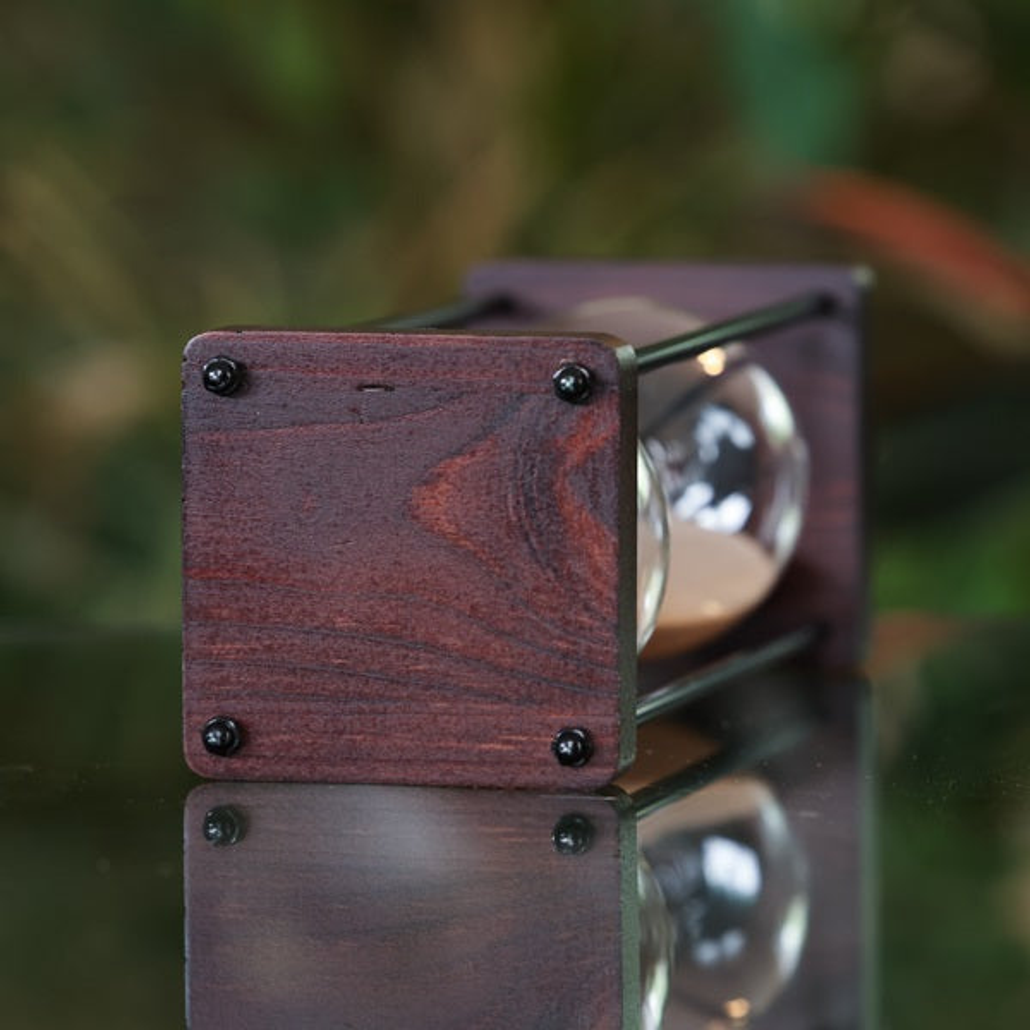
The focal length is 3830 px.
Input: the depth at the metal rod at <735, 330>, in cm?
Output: 67.9
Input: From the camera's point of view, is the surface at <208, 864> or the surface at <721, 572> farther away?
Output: surface at <721, 572>
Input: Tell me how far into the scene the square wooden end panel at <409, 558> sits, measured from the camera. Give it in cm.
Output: 60.6
